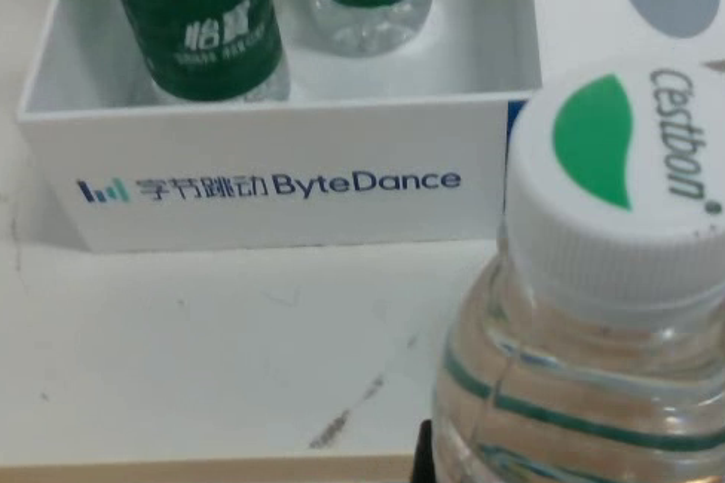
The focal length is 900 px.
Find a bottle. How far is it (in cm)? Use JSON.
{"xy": [361, 28], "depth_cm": 42.7}
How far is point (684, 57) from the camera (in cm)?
33.3
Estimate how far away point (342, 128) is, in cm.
33.1
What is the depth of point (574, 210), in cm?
11.5
